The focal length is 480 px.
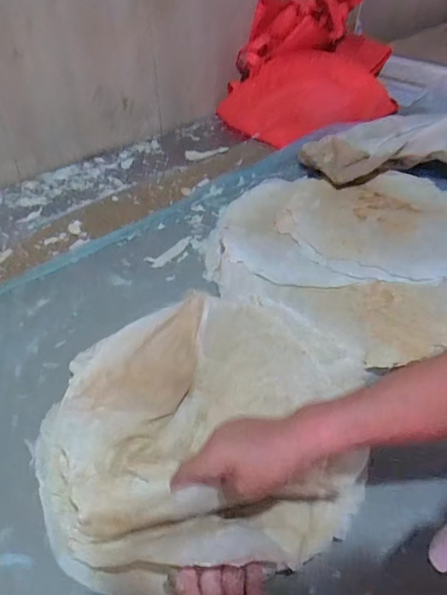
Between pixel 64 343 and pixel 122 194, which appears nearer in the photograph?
pixel 64 343

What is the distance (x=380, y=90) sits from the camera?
4.639 feet

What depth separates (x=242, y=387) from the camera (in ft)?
1.998

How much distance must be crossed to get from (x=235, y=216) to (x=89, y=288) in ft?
1.001

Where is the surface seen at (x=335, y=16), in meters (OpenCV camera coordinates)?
(0.337, -0.849, 1.423)

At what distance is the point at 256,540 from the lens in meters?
0.452

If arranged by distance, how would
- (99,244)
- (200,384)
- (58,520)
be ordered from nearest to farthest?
(58,520) → (200,384) → (99,244)

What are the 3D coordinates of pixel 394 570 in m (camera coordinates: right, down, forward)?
(0.161, 0.258, 0.457)

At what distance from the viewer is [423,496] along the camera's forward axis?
50.5 cm

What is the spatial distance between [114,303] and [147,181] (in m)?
0.404

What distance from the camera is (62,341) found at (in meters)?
0.705

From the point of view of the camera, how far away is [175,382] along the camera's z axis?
0.560 metres

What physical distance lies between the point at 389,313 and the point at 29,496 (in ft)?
1.680

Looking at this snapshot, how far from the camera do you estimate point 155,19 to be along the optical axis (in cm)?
124.8

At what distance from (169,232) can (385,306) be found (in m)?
0.423

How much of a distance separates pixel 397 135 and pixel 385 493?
789 mm

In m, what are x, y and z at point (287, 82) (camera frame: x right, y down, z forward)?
(0.178, -0.600, 1.315)

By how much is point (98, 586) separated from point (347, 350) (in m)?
0.382

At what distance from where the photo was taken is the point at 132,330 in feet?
2.042

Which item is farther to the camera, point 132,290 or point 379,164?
point 379,164

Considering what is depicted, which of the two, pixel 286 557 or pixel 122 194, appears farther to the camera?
pixel 122 194

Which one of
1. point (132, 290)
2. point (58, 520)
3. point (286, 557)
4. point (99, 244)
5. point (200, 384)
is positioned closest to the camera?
point (286, 557)

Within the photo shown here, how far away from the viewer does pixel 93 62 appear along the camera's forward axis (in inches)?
43.41
